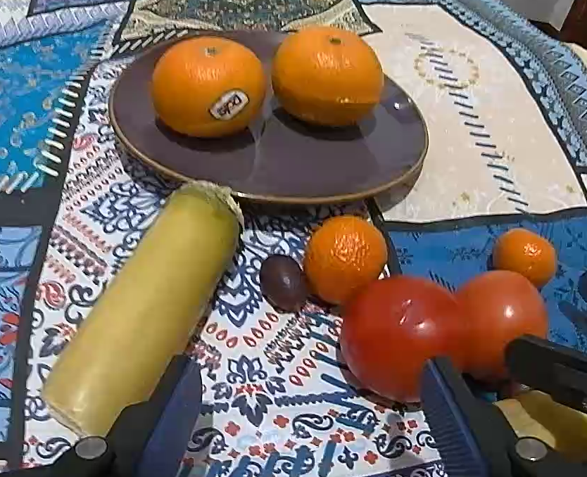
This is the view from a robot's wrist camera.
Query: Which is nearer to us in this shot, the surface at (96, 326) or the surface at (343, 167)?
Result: The surface at (96, 326)
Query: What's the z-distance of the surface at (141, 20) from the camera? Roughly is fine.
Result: 362 mm
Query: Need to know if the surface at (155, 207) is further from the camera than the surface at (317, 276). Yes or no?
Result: Yes
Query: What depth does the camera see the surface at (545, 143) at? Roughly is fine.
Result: 275 mm
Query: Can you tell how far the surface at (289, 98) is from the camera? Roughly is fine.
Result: 242 mm
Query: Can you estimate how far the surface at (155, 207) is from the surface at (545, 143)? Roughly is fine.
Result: 268 mm
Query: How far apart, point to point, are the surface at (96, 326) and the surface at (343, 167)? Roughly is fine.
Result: 158 mm
